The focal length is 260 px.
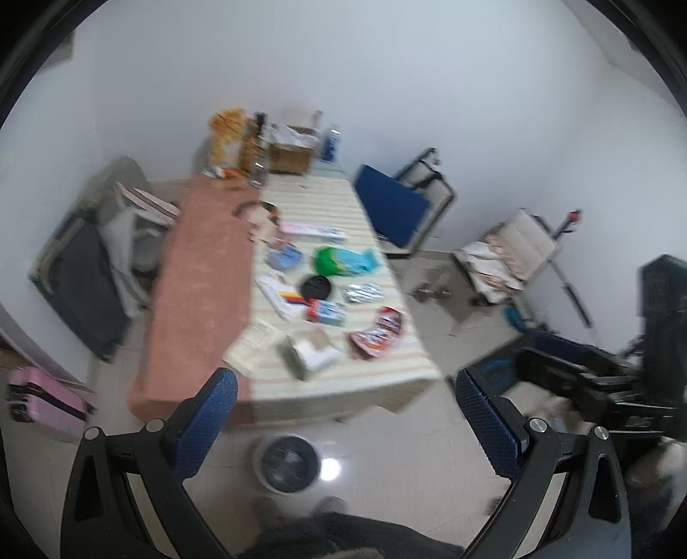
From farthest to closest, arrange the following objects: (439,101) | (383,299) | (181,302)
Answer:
(439,101) > (383,299) > (181,302)

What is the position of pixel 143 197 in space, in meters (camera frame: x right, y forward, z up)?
(-1.050, 0.979, 0.487)

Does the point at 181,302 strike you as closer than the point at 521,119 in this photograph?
Yes

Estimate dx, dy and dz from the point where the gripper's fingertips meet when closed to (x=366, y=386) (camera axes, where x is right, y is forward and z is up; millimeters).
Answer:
(41, 460, -183)

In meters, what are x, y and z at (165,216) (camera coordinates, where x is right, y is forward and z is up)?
(-0.904, 1.038, 0.374)

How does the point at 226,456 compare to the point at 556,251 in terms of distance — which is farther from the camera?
the point at 556,251

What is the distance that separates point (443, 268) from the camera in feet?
7.07

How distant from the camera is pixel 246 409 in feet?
1.82

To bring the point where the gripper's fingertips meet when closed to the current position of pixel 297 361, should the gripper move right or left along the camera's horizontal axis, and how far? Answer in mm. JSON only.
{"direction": "left", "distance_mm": 110}

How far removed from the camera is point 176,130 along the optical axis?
940 mm

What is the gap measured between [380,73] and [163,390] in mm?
1473

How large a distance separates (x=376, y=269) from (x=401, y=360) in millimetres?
315

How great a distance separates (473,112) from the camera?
1146 millimetres

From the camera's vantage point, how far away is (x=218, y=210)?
0.85m

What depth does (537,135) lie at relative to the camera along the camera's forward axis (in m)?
1.26

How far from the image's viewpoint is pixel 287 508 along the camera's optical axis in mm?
857

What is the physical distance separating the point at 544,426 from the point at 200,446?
125mm

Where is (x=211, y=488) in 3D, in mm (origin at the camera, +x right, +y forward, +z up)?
(-607, 811, -861)

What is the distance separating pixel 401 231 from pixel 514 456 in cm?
141.0

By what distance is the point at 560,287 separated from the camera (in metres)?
1.67

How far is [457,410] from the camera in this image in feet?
4.51

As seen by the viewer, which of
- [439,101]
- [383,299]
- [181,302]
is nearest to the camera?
[181,302]

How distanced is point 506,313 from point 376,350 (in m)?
1.92

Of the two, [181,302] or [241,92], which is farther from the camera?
[241,92]

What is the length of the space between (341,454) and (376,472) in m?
0.19

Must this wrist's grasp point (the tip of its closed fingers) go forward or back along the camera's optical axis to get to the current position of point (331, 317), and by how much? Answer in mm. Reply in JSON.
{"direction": "forward", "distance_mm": 527}

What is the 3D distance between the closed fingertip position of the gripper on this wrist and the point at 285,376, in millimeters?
471
